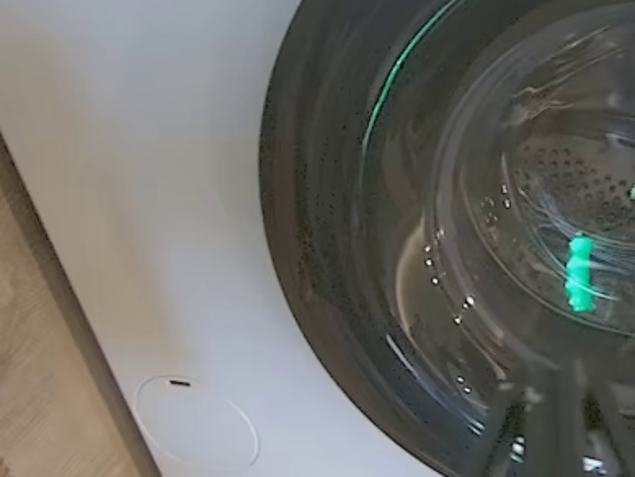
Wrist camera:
Pixel <503, 129> vs pixel <77, 149>, which is nearer the lens? pixel <503, 129>
Verify: pixel <198, 325> has smaller depth from the camera than pixel <513, 205>. no
In this picture, how far from the camera is pixel <108, 110> in centimeters? Just the number. 59.6
Based on this photo, what's the distance between pixel <108, 110> and pixel <137, 157> in centimeters? Just the number. 3.5
For this image, determine the depth of pixel <137, 157>. [centimeters] Just the number. 60.7
What's the camera depth reading for pixel <459, 249> in centimeters? Just the number. 54.4
